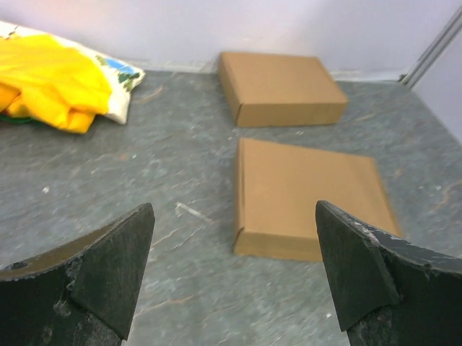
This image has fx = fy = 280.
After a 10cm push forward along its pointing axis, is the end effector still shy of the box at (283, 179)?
yes
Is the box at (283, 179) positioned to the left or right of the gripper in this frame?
right
